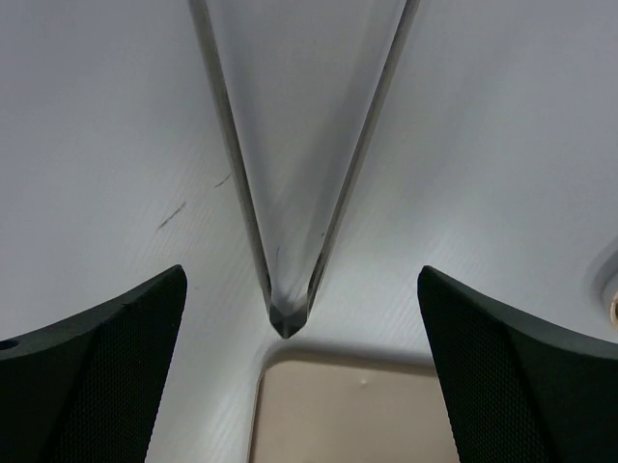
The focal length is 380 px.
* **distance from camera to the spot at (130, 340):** 102 millimeters.
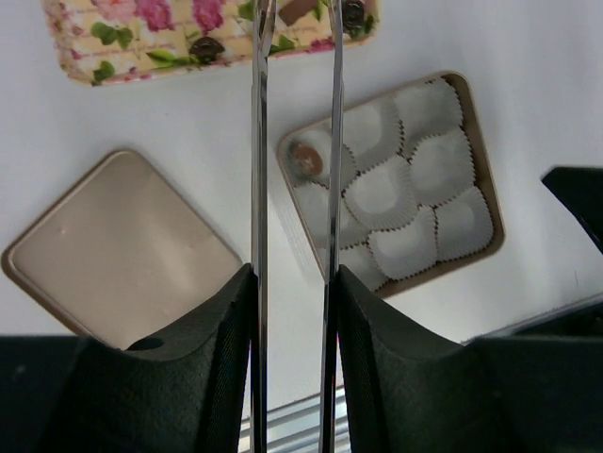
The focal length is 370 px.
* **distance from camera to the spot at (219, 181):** 377 millimeters.
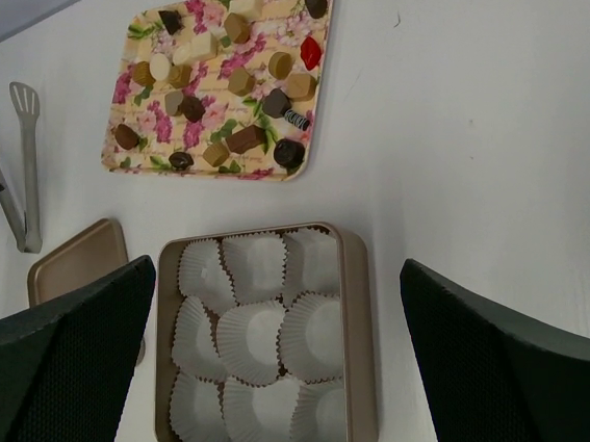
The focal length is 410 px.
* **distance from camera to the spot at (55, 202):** 564 millimeters.
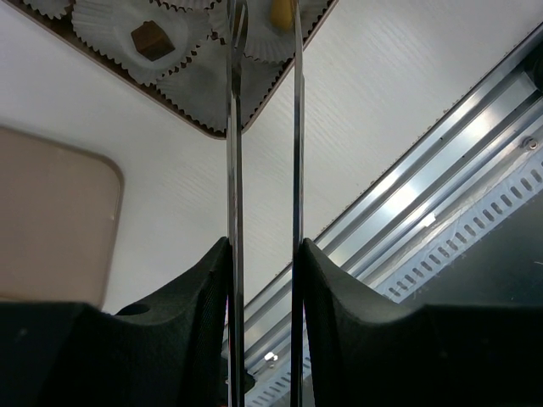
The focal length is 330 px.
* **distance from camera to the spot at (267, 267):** 338 millimeters.
